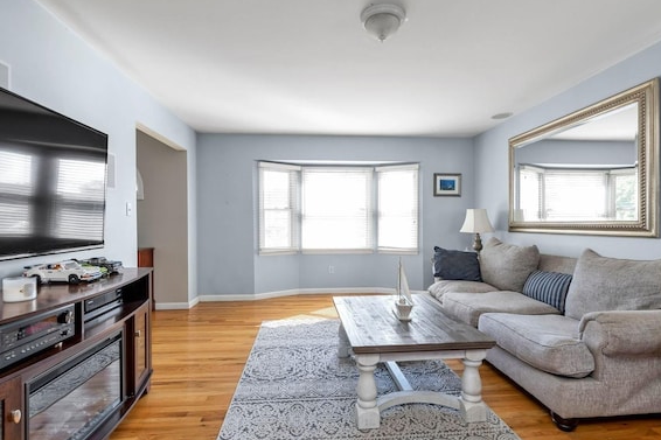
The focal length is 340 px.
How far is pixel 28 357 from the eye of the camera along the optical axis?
1.31m

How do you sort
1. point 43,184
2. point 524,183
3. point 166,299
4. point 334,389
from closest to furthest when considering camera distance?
point 43,184 → point 334,389 → point 524,183 → point 166,299

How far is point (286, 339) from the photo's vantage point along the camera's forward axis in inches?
131

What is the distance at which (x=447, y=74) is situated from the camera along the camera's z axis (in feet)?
9.48

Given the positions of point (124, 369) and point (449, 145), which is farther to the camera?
point (449, 145)

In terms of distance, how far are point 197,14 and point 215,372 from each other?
2.52 m

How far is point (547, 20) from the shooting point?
2.10 m

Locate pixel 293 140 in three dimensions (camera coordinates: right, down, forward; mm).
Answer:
(-534, -1158, 4947)

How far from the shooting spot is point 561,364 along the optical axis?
1870 mm

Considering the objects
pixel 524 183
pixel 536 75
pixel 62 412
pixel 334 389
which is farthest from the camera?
pixel 524 183

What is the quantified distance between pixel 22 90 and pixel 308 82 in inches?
77.8

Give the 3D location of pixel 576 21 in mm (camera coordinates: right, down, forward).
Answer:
(1550, -1250, 2110)

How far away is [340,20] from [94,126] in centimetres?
188

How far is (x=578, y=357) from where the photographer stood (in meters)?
1.87

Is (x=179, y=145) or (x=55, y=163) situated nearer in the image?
(x=55, y=163)

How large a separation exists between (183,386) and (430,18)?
299 cm

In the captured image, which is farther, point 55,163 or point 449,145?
point 449,145

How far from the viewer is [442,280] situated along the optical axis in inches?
152

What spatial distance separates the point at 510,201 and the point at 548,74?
158 centimetres

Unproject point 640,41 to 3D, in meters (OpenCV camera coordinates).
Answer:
(2.20, -1.27, 2.37)

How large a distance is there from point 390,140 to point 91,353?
4411 millimetres

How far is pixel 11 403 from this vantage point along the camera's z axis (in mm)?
1182

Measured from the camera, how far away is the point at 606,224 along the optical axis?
9.14 ft
